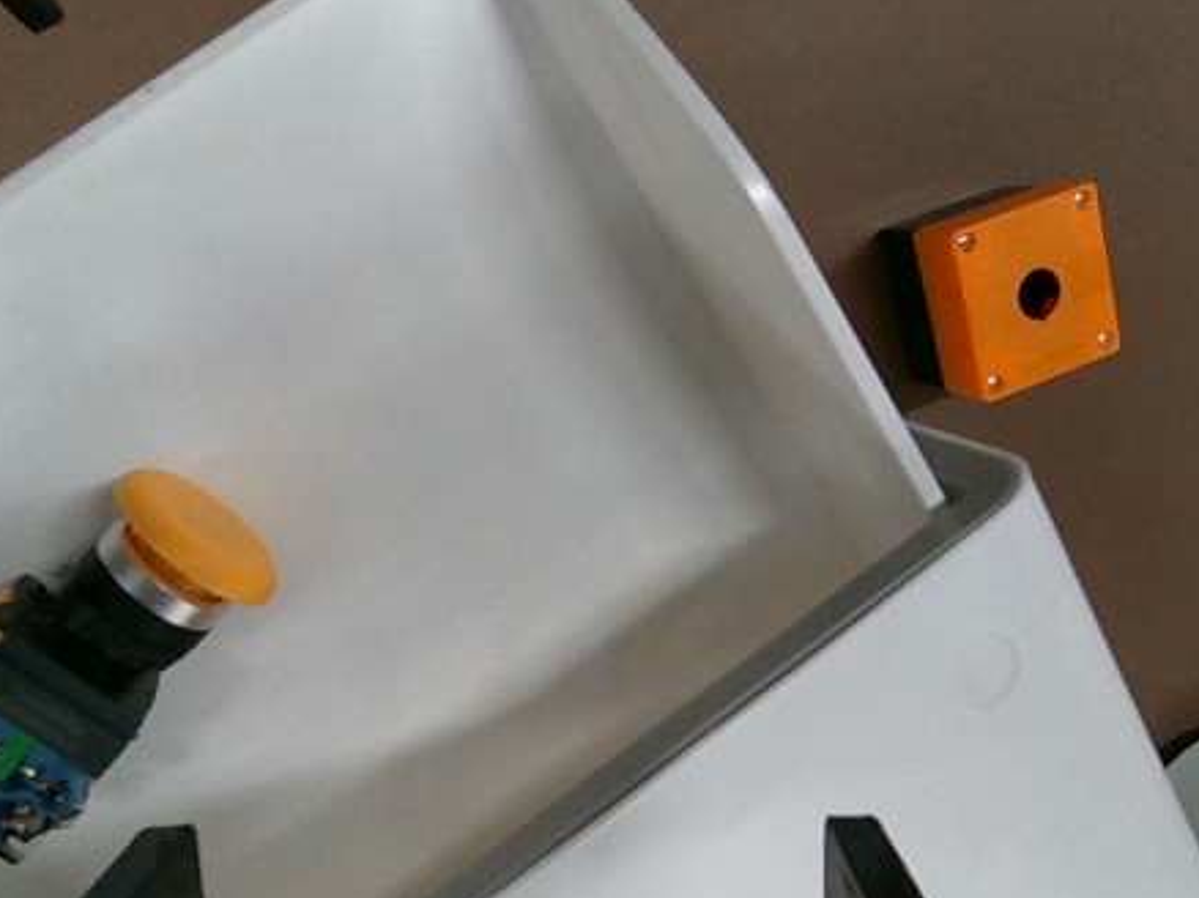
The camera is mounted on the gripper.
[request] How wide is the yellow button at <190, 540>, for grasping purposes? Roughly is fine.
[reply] About 23 millimetres across.
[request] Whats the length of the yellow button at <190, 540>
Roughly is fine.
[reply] That's around 41 millimetres.
